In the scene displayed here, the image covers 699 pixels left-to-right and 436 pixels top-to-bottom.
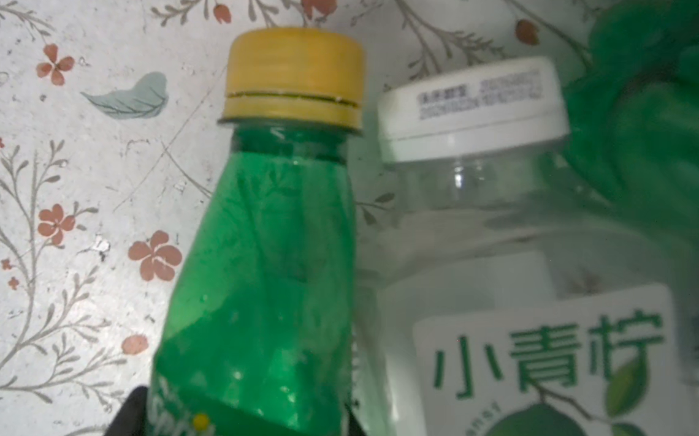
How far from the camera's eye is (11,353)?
12.2cm

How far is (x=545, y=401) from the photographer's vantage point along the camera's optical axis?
4.13 inches

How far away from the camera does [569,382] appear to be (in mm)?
105

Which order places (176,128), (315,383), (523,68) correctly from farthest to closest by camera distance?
(176,128) > (523,68) > (315,383)

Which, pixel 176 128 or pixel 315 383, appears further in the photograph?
pixel 176 128

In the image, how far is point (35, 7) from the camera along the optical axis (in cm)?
10.8

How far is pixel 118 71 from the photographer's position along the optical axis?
116 millimetres

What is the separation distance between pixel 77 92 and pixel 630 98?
14.6 centimetres

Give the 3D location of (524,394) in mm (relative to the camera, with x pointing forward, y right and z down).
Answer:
(104, 34, 34)

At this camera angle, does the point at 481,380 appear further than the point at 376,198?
No

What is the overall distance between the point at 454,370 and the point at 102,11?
0.135 m

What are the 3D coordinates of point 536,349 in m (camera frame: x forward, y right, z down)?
(0.102, 0.036, 0.025)

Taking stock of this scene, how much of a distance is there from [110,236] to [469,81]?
11.2cm

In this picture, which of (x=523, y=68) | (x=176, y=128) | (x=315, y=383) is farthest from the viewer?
(x=176, y=128)

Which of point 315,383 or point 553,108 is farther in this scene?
point 553,108

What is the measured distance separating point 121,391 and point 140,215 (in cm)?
5.7

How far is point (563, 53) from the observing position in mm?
140

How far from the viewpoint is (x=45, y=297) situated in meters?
0.122

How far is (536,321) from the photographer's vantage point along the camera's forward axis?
0.333 ft

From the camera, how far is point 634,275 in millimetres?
106

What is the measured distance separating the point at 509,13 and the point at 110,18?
0.123 m

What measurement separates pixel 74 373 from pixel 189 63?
0.106m

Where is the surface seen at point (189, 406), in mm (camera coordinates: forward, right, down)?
(67, -27, 29)
